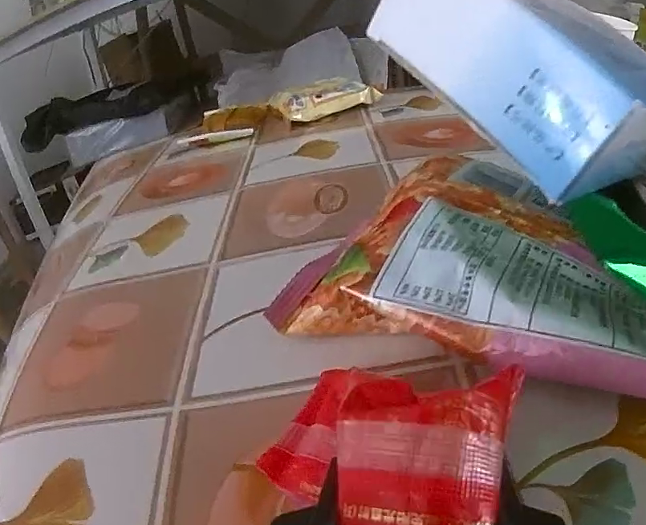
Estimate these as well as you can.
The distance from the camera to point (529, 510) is 8.1 centimetres.
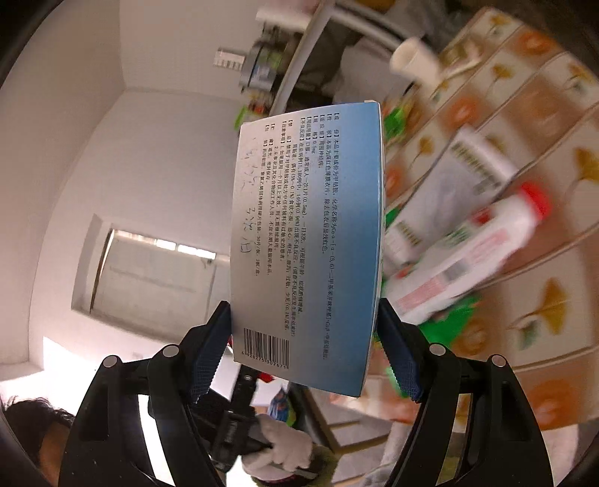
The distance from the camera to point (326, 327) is 8.5 centimetres.
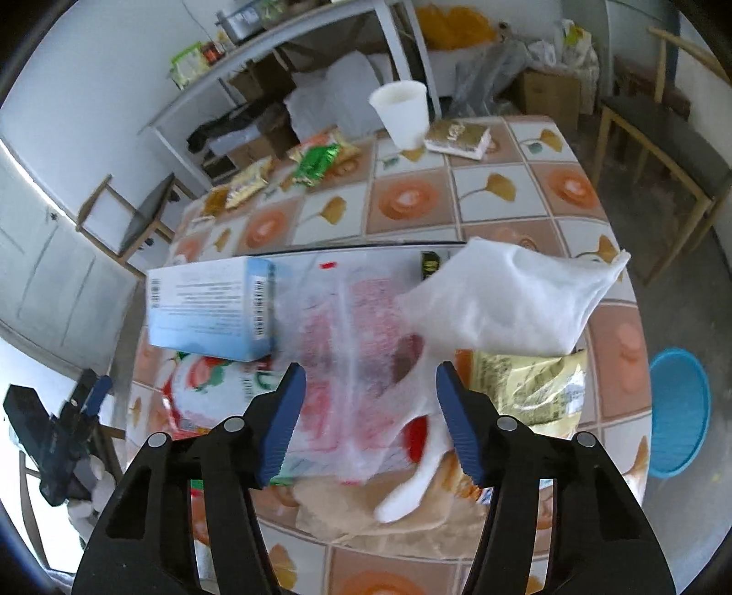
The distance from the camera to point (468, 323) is 14.5 centimetres.
